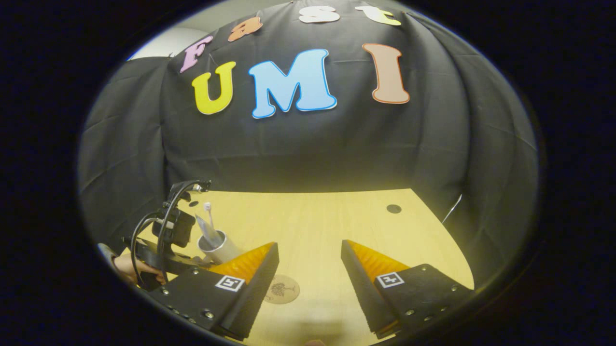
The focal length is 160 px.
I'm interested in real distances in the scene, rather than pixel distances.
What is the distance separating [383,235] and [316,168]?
0.389 meters

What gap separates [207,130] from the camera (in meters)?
0.665

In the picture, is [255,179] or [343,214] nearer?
[343,214]

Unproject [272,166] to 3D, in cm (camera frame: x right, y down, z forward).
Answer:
(-16.0, -3.6, 67.7)

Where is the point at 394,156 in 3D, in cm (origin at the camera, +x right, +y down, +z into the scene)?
(34.2, -7.5, 54.6)

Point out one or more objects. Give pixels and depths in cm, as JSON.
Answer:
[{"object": "cup", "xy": [220, 250], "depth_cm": 24.9}, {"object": "coaster", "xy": [282, 289], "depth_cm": 23.4}]

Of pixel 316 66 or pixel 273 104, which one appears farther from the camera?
pixel 273 104

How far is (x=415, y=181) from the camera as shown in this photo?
1.832 ft

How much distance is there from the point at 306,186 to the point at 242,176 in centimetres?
33.4

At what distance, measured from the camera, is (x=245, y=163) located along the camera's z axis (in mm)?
701

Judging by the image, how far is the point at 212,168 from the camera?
2.451 ft

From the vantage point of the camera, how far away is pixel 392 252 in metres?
0.300

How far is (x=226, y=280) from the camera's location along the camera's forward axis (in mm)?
61

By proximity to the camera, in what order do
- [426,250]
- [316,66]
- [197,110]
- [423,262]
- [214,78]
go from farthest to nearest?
[197,110], [214,78], [316,66], [426,250], [423,262]

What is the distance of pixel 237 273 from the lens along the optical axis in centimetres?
7.8

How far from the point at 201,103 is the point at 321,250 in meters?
0.940

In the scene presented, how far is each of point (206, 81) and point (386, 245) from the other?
112.1 centimetres

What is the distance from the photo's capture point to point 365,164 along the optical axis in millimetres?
583
